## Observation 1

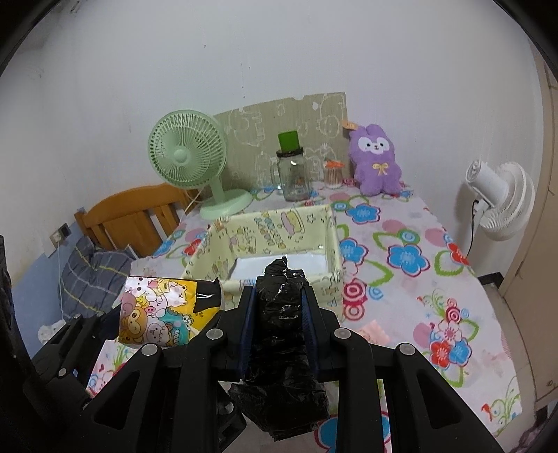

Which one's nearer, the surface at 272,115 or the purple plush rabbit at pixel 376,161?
purple plush rabbit at pixel 376,161
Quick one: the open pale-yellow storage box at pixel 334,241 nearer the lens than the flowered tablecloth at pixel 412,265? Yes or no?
yes
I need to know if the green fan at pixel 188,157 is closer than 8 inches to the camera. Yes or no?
no
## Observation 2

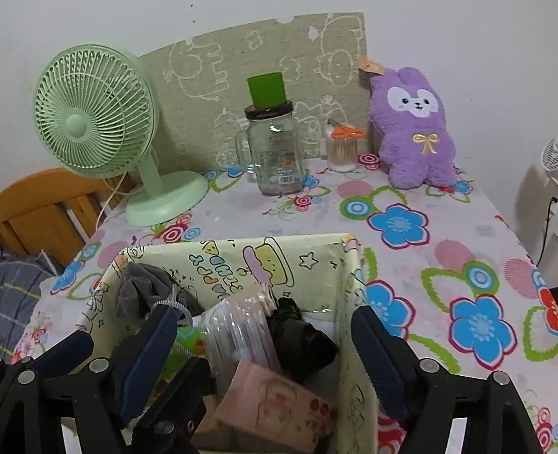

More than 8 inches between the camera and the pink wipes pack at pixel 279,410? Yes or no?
no
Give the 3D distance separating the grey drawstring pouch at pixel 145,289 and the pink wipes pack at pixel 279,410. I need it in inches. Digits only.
4.8
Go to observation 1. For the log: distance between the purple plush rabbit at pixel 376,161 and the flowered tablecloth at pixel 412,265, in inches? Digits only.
12.3
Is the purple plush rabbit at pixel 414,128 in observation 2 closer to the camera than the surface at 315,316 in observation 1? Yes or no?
no
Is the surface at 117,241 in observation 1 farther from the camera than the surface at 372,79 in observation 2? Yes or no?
yes
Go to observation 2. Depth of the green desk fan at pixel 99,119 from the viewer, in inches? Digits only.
11.1
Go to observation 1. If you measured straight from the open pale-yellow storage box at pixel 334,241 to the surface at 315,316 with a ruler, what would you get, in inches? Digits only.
6.8
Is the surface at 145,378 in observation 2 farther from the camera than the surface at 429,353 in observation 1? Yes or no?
no
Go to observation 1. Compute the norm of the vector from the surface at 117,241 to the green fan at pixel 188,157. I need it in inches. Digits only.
34.1
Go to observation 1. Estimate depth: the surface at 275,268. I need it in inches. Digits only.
5.0
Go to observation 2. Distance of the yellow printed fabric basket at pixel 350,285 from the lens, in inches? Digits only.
6.1
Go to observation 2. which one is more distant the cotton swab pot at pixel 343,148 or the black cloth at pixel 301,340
cotton swab pot
